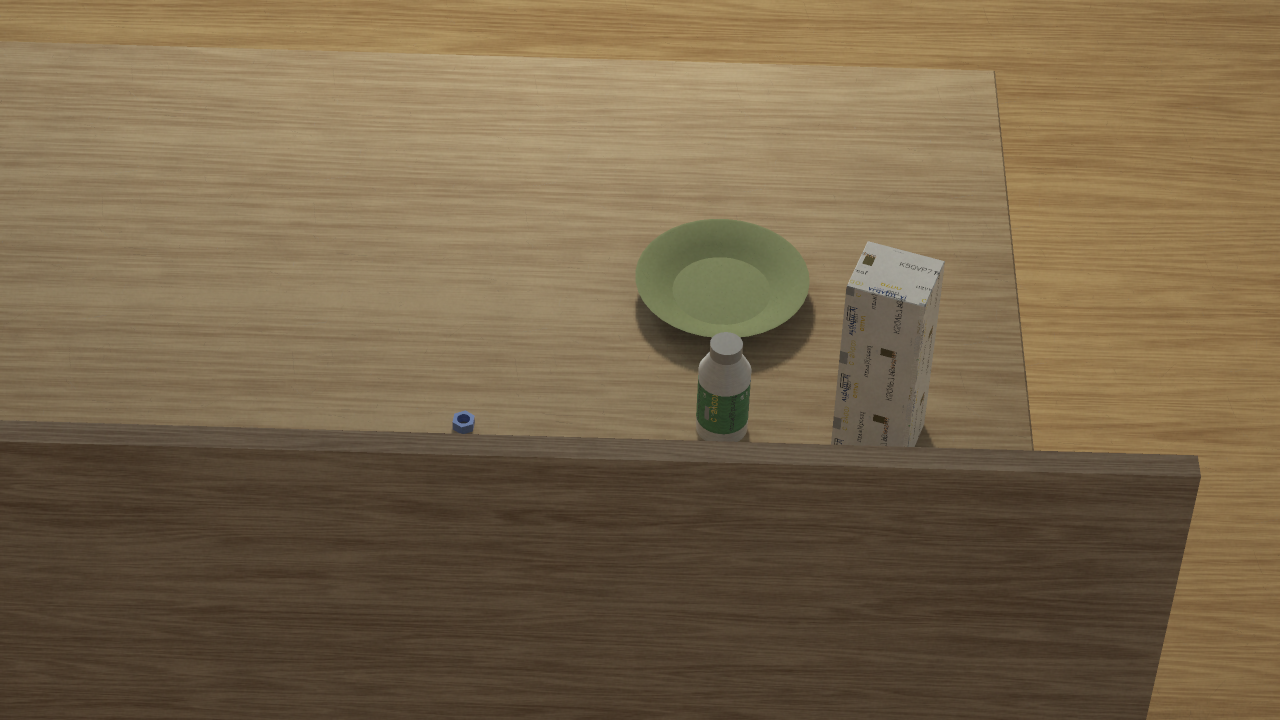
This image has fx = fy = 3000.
In this image, the depth of pixel [930, 338] is roughly 2.72 m.
Relative to the camera, the plate at [722, 278] sits at a depth of 2.96 m.
The camera is separated from the box at [887, 348] by 2.69 m.
The depth at pixel [336, 171] is 3.07 m.
The depth at pixel [565, 102] is 3.15 m.
